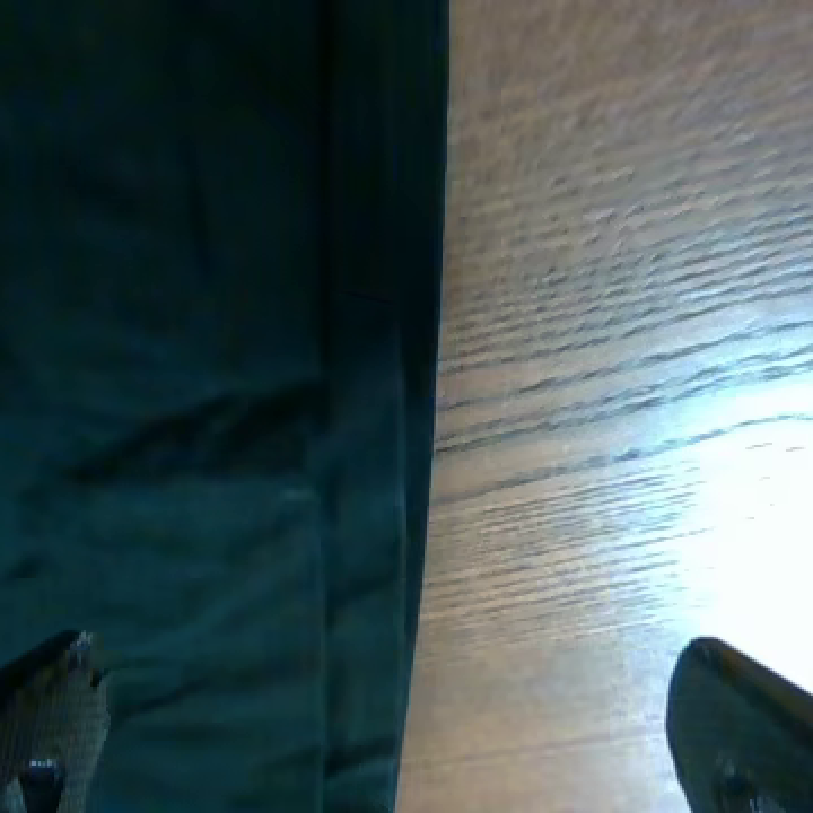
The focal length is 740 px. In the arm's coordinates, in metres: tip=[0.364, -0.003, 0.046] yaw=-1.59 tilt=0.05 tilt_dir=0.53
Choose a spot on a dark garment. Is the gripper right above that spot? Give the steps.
Dark garment: pixel (59, 217)
Where the gripper would land: (394, 481)
Gap right in the picture ≈ -0.060 m
Gap up in the picture ≈ 0.050 m
Picture right, in the arm's axes = (cos(yaw), sin(yaw)) = (cos(-1.59), sin(-1.59)) = (-0.019, -1.000)
Picture up, in the arm's axes = (-sin(yaw), cos(yaw)) = (1.000, -0.019)
Move = gap right × picture right + gap up × picture up = -0.060 × (-0.019, -1.000) + 0.050 × (1.000, -0.019) = (0.051, 0.059) m
Target = tip + move = (0.364, -0.003) + (0.051, 0.059) = (0.415, 0.056) m
Length of the move = √(0.051² + 0.059²) = 0.078 m
Lined up (within 0.02 m)? 0.078 ≥ 0.02, so no
